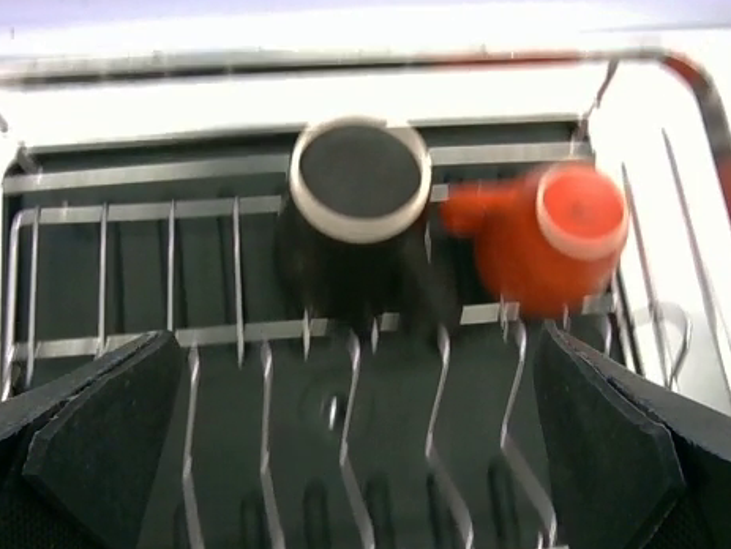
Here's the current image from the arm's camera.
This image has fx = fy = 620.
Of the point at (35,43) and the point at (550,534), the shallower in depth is the point at (550,534).
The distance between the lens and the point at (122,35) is 38.8 centimetres.
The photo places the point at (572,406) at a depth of 11.3 centimetres.
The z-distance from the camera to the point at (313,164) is 21.6 centimetres.
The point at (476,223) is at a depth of 27.0 centimetres.
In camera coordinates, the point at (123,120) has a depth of 35.8 centimetres.
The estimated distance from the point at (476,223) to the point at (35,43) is 30.0 centimetres.
